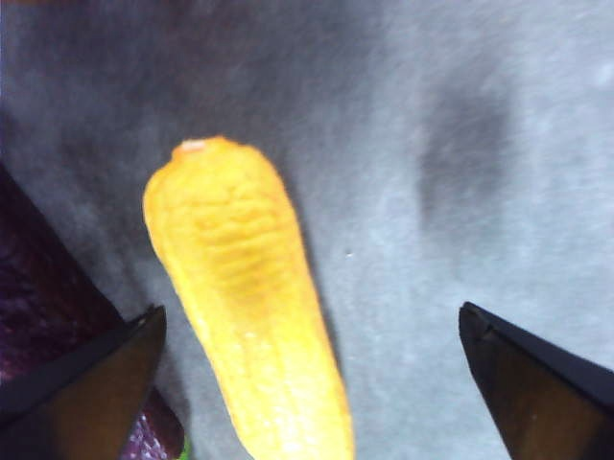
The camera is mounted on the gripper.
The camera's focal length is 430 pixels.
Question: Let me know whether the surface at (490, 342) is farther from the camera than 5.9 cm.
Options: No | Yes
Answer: Yes

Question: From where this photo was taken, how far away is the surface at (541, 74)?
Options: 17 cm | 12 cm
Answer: 17 cm

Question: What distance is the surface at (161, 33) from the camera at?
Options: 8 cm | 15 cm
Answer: 15 cm

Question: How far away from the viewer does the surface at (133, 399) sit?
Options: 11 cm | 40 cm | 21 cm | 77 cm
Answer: 11 cm

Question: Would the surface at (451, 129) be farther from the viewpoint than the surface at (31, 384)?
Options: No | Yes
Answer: Yes

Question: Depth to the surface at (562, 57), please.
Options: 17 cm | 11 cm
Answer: 17 cm

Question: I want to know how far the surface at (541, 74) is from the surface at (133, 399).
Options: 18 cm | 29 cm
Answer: 18 cm

